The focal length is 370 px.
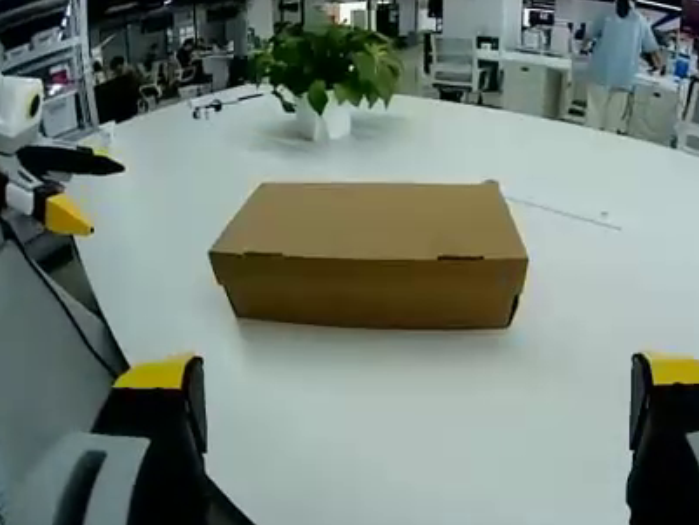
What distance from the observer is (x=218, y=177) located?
736 millimetres

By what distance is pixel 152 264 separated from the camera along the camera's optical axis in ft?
1.617

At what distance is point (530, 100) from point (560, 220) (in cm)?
283.6

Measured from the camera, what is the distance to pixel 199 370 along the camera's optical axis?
11.2 cm

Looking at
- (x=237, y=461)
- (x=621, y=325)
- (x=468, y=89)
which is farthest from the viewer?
(x=468, y=89)

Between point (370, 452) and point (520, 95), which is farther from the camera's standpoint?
point (520, 95)

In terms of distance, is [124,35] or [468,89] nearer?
[468,89]

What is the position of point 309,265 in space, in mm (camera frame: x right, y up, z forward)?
(-36, -4, 330)

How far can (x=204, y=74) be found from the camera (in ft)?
16.850

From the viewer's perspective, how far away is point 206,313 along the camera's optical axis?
1.334ft

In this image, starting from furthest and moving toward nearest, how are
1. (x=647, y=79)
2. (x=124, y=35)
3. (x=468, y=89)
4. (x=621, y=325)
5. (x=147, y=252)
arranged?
(x=124, y=35), (x=468, y=89), (x=647, y=79), (x=147, y=252), (x=621, y=325)

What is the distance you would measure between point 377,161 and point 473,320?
475mm

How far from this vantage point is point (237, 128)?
3.478 ft

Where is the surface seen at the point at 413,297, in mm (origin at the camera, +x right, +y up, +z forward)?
(58, -32, 334)

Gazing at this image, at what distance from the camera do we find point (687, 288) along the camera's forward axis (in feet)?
1.058

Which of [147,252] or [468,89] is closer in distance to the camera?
[147,252]

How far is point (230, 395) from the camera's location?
31.5 cm

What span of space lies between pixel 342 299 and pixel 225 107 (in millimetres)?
1303

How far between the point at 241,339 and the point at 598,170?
731mm

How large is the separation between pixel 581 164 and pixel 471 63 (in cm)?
282.3

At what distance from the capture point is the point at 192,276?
46.5 centimetres

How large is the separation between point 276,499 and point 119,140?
1.384 metres

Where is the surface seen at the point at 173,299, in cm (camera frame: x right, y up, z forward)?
(-22.3, -5.3, 42.8)
